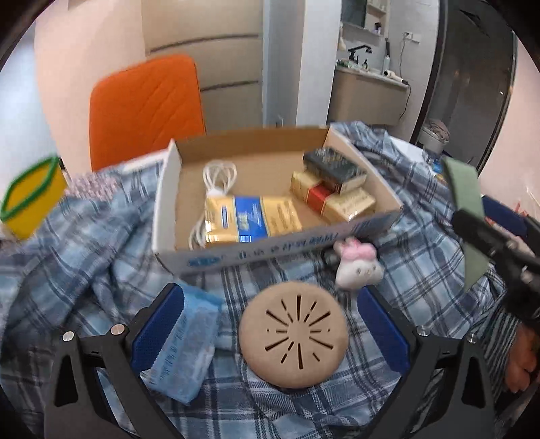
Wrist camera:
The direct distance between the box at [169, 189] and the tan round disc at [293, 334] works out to 19 cm.
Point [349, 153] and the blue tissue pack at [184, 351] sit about 29 cm from each other.
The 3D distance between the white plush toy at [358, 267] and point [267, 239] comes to 8 cm.
